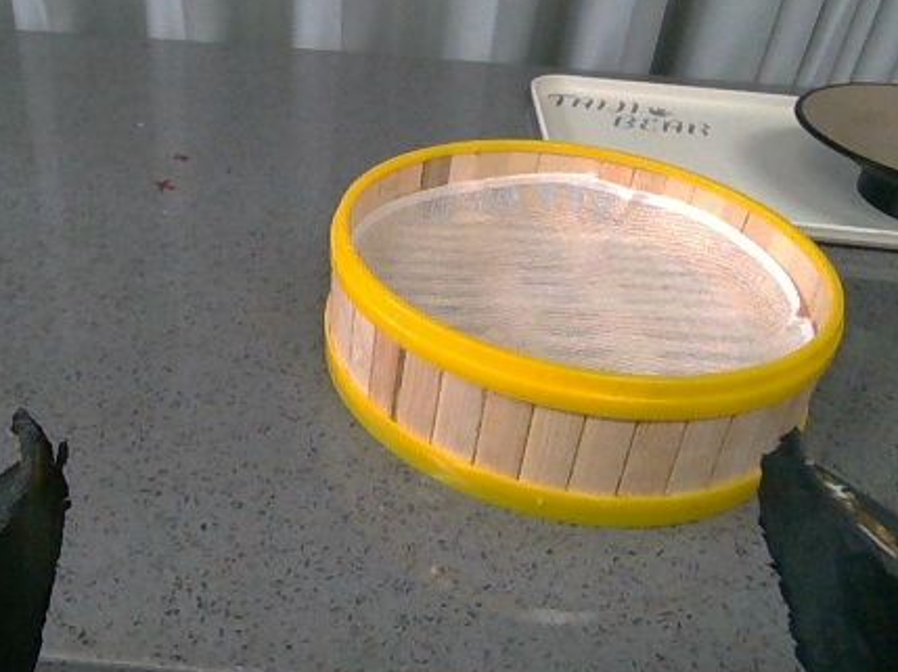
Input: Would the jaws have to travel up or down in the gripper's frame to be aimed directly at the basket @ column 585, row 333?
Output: down
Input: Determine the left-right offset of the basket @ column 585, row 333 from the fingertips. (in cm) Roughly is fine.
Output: 10 right
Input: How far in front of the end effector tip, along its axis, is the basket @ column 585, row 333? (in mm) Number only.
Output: 234
